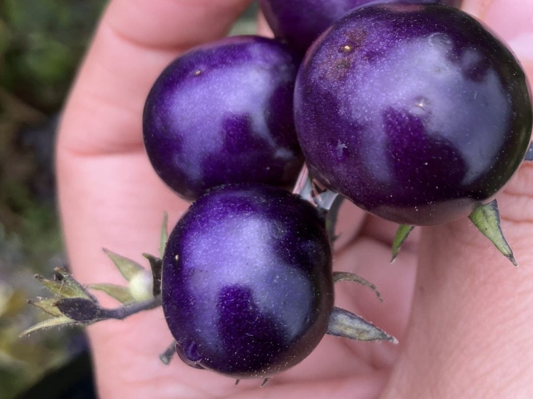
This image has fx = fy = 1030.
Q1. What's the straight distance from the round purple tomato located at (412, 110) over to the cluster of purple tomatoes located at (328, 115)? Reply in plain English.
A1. The distance from the round purple tomato located at (412, 110) to the cluster of purple tomatoes located at (328, 115) is 0.012 m.

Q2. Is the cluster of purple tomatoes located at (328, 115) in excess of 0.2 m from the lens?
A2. no

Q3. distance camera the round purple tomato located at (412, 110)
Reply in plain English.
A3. The z-distance from the camera to the round purple tomato located at (412, 110) is 0.141 m.

